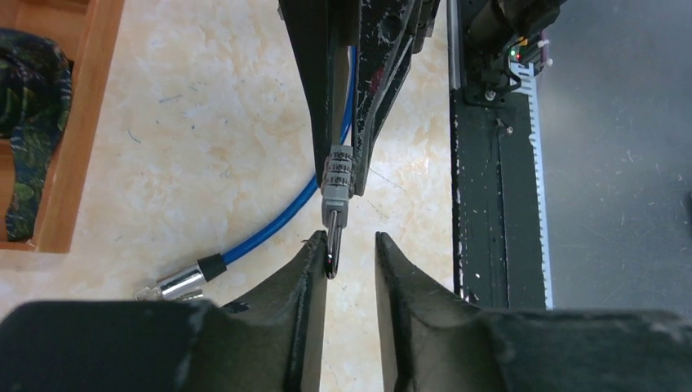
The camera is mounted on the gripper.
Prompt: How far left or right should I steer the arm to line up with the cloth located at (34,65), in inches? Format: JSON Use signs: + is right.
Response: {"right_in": -10.8}

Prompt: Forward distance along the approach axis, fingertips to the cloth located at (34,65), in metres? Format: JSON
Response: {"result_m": 0.199}

